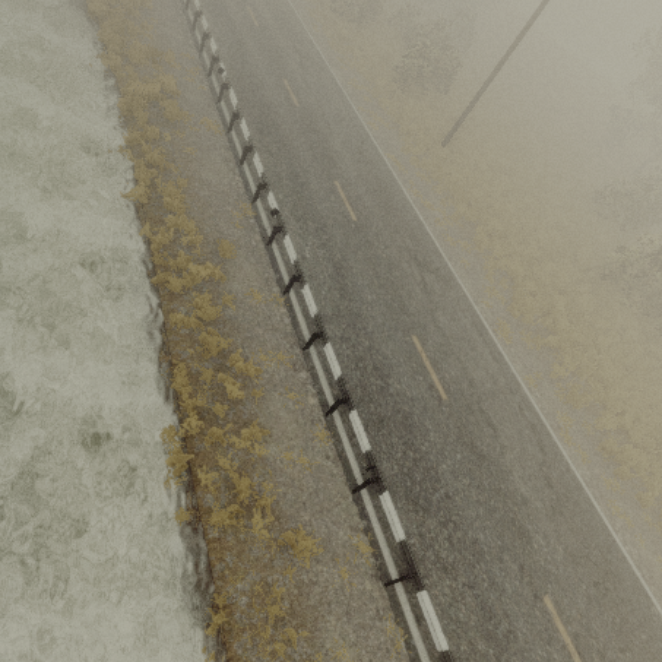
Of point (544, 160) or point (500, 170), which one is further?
point (544, 160)

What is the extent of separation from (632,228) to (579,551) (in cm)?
2223

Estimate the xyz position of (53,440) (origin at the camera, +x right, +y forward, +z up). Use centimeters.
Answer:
(-584, 923, -231)

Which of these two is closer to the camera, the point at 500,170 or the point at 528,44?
the point at 500,170

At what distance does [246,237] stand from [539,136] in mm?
26600

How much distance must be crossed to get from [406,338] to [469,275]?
19.0 ft

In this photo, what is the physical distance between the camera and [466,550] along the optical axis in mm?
11042

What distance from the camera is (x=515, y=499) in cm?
1260

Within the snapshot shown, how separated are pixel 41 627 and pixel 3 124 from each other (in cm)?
1437

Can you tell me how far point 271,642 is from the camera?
837 cm

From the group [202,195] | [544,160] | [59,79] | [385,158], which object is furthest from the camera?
[544,160]

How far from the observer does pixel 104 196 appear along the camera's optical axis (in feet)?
45.5

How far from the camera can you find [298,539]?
9.14 metres

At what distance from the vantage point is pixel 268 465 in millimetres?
10412

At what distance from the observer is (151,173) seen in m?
14.6

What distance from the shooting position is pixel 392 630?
9432mm

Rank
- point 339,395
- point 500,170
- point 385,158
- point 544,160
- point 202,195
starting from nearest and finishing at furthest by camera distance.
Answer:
1. point 339,395
2. point 202,195
3. point 385,158
4. point 500,170
5. point 544,160

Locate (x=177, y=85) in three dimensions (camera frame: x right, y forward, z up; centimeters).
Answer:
(-622, 1851, 984)

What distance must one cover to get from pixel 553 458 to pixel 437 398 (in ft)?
12.9

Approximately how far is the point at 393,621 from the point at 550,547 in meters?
4.93

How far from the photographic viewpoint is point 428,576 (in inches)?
405
